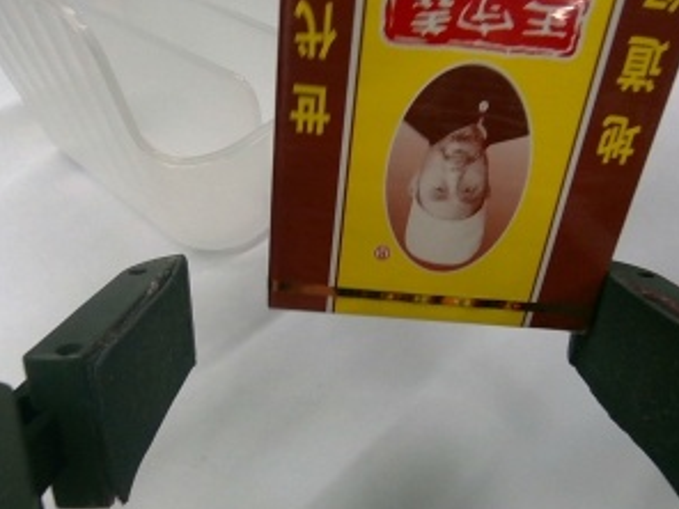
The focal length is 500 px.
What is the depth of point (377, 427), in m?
0.145
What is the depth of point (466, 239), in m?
0.079
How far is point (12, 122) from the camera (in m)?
0.253
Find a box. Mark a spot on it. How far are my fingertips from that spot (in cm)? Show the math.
Where the fingertips would meet: pixel (377, 290), depth: about 11.4 cm
Box: pixel (475, 90), depth: about 7.1 cm
Ahead = object depth - fingertip depth = 7.1 - 11.4 = -4.3 cm
Right of the fingertips: about 1.0 cm
Down from the fingertips: about -3.1 cm
Distance = sqrt(ahead^2 + right^2 + down^2) = sqrt((-4.3)^2 + 1.0^2 + (-3.1)^2) = 5.4 cm
